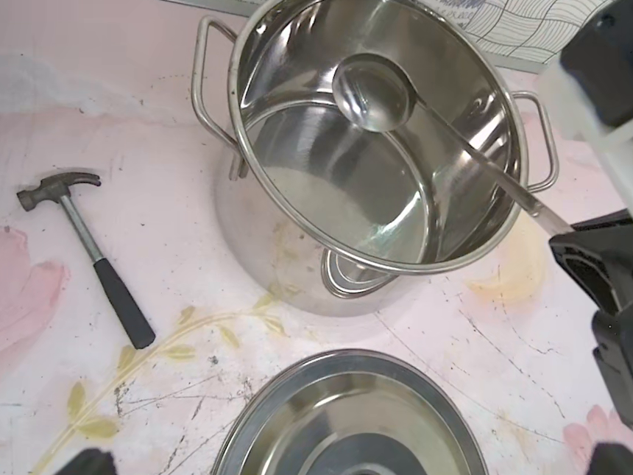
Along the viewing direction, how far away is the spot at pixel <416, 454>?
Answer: Around 18.4 inches
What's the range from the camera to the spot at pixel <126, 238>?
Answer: Around 18.7 inches
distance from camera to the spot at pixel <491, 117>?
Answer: Around 18.2 inches
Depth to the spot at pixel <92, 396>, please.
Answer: Around 16.8 inches
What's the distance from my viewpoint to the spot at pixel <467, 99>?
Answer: Around 19.1 inches
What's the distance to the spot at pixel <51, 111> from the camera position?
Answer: Around 19.5 inches
